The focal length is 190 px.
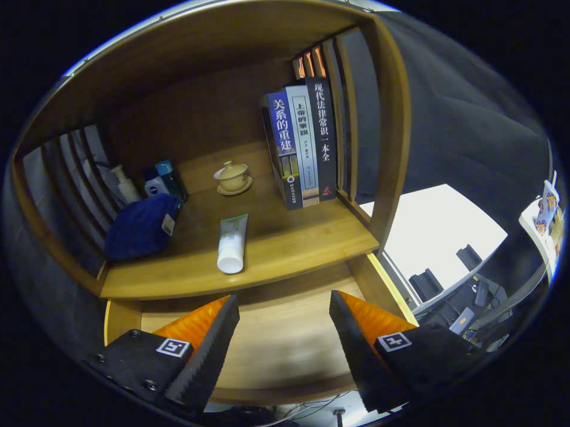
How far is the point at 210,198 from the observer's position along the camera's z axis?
434mm

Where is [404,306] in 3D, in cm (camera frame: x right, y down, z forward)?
(15.7, 13.7, 19.1)

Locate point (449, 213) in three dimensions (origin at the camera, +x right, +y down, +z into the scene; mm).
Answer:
(548, -9, 474)

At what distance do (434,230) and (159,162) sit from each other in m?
0.735

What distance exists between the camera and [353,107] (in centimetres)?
23.8

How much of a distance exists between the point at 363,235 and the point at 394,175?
0.403ft

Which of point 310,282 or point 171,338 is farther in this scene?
point 310,282

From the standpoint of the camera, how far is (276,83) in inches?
14.03

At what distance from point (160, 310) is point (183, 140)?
0.461 meters

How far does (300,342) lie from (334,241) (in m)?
0.210

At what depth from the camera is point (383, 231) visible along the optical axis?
0.824 feet

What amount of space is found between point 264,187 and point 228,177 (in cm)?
8.6

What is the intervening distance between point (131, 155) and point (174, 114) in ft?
0.542

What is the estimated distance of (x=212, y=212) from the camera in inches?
15.05

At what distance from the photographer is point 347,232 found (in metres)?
0.292

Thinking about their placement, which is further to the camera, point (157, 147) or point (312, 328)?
point (157, 147)

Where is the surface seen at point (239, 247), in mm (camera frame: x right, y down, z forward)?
(-64, 54, 264)

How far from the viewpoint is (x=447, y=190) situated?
59.3cm

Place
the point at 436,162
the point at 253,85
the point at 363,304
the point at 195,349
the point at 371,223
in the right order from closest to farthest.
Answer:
1. the point at 195,349
2. the point at 363,304
3. the point at 371,223
4. the point at 253,85
5. the point at 436,162

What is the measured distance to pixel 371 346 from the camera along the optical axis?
0.206ft

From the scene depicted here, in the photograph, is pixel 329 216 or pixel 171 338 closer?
pixel 171 338

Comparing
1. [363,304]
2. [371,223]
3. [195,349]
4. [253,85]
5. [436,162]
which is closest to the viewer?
[195,349]

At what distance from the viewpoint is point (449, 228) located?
42.1cm
